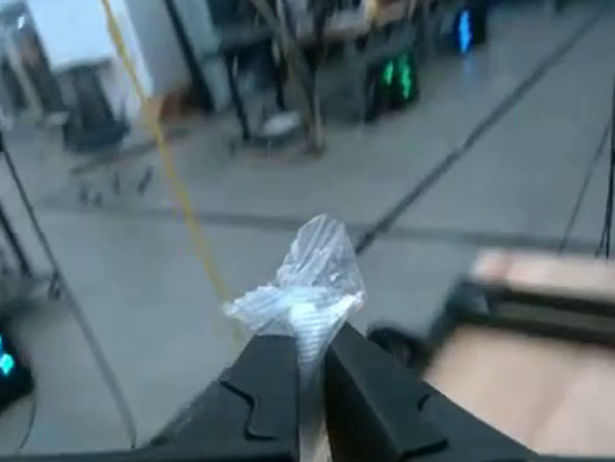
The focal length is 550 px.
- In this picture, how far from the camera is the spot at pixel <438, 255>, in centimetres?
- ~250 cm
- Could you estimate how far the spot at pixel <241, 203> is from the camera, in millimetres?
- ~3629 mm
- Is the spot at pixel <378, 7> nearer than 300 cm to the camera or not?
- No
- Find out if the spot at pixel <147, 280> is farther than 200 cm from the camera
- Yes
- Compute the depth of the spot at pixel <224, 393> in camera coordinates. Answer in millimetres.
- ~72 mm
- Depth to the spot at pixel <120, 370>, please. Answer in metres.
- ~2.20 m
